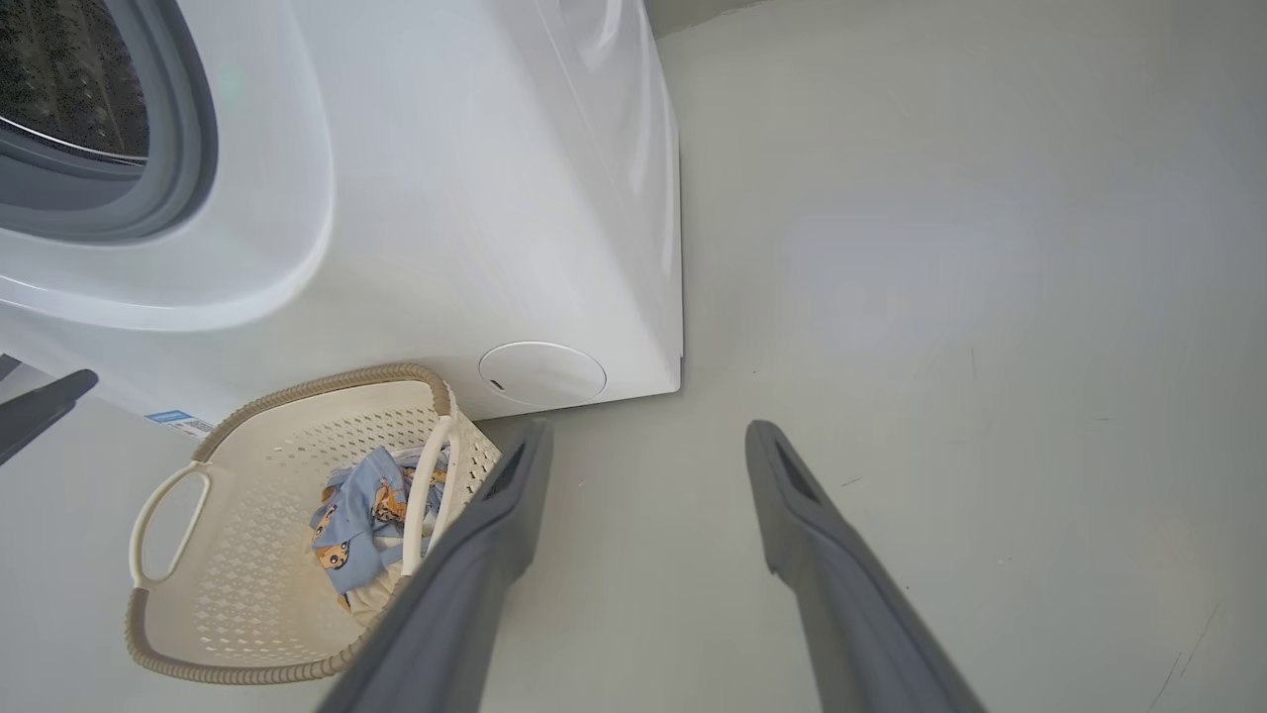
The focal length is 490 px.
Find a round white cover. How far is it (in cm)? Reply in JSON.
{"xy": [542, 372], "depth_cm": 41.4}
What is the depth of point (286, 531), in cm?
48.0
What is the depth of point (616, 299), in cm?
33.0
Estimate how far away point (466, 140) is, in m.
0.232
